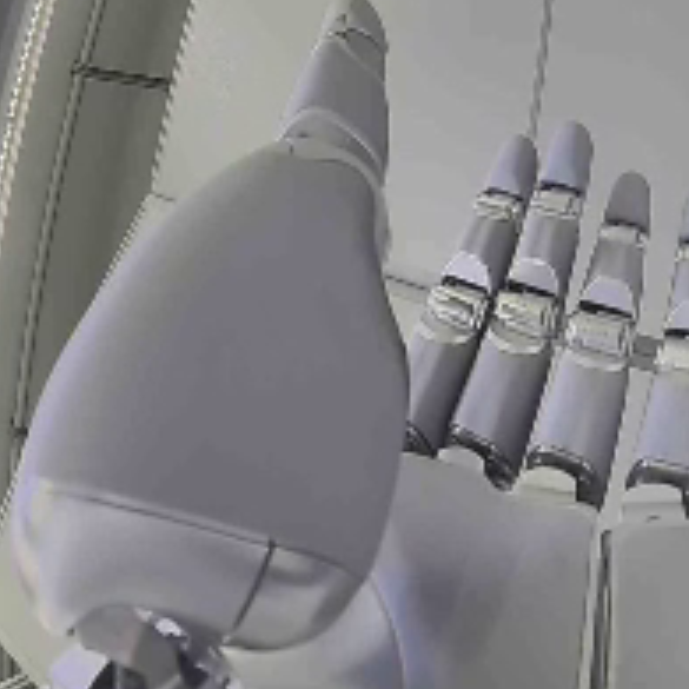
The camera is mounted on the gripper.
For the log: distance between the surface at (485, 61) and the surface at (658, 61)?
0.321 meters
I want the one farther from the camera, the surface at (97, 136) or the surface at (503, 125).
The surface at (97, 136)
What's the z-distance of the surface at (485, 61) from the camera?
0.790 meters
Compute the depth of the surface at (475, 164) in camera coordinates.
0.820 meters
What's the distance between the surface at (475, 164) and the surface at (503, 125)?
0.077 meters
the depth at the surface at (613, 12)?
0.685 meters
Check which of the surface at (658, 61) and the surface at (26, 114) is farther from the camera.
The surface at (26, 114)
